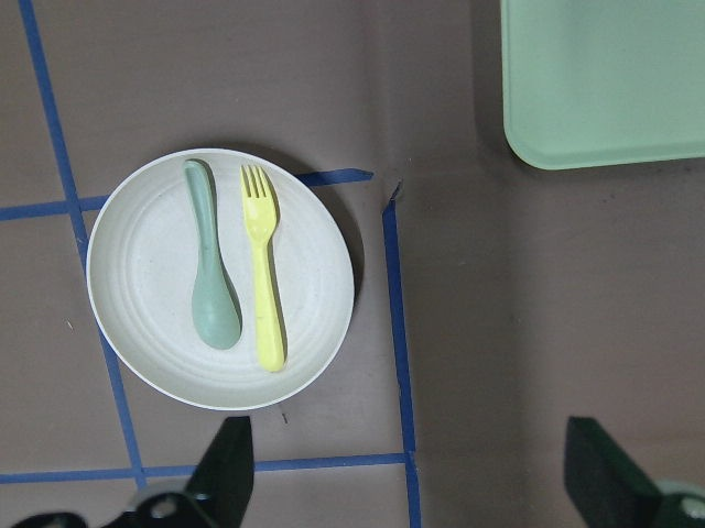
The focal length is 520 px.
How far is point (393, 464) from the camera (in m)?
0.44
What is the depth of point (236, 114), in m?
0.37
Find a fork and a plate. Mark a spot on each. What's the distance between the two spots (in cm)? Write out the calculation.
Fork: pixel (258, 197), depth ≈ 37.6 cm
Plate: pixel (143, 248), depth ≈ 39.8 cm
Difference in the image plane ≈ 10.0 cm
Depth difference = 39.8 - 37.6 = 2.2 cm
Distance = √(difference in the image plane² + depth difference²) = √(10.0² + 2.2²) = 10.2 cm
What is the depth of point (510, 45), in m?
0.35
